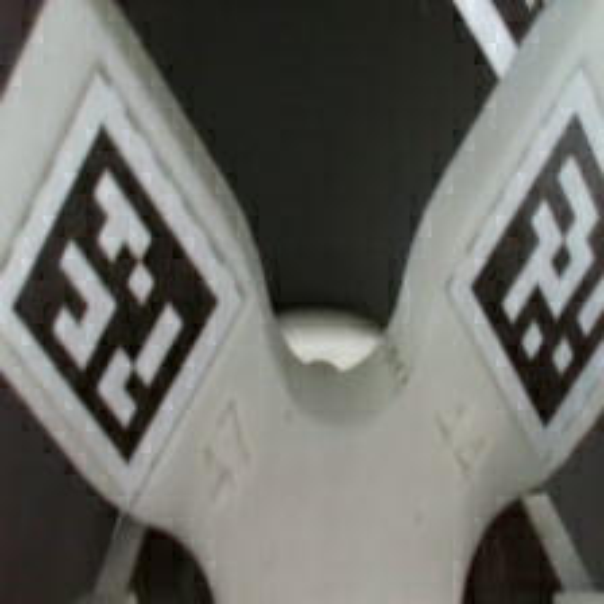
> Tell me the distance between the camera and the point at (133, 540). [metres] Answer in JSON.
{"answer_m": 0.07}
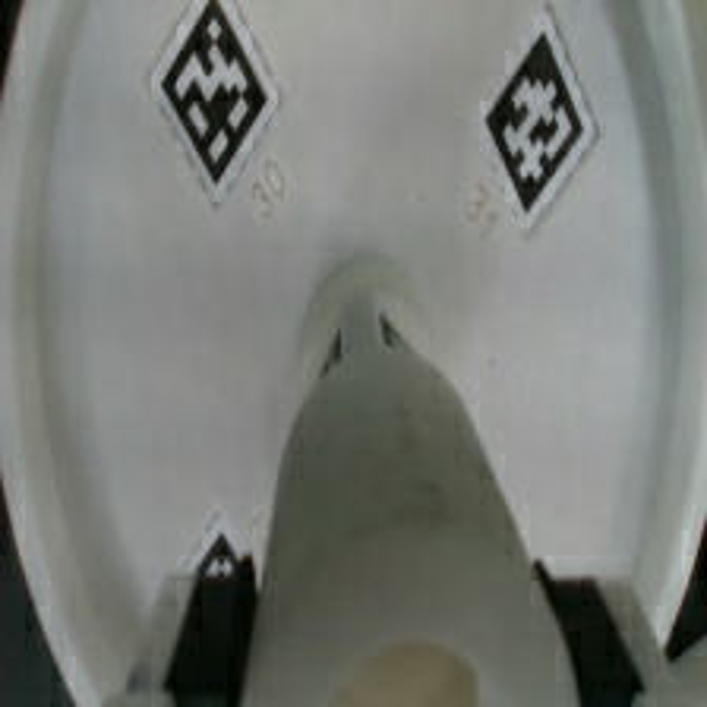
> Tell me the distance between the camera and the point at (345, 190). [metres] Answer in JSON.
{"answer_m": 0.14}
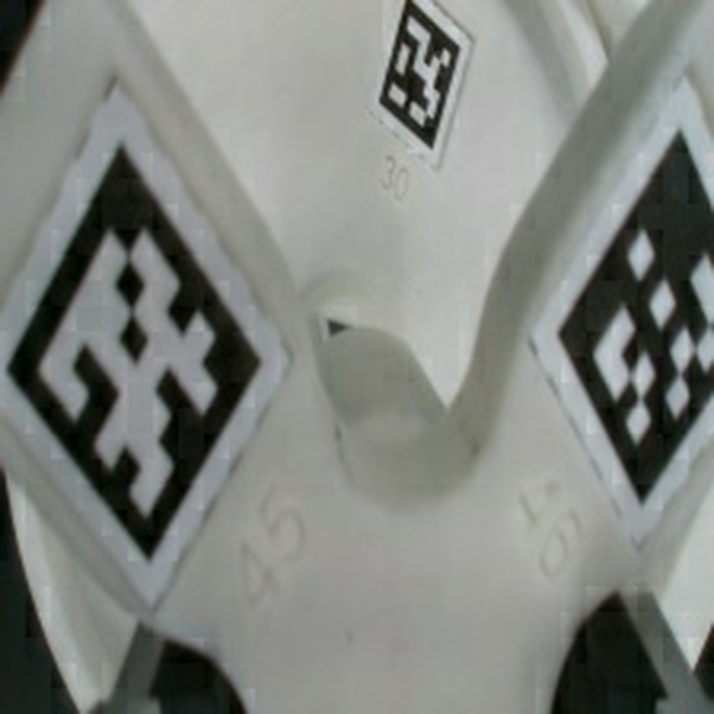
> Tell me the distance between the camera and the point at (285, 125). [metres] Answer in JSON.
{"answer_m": 0.16}
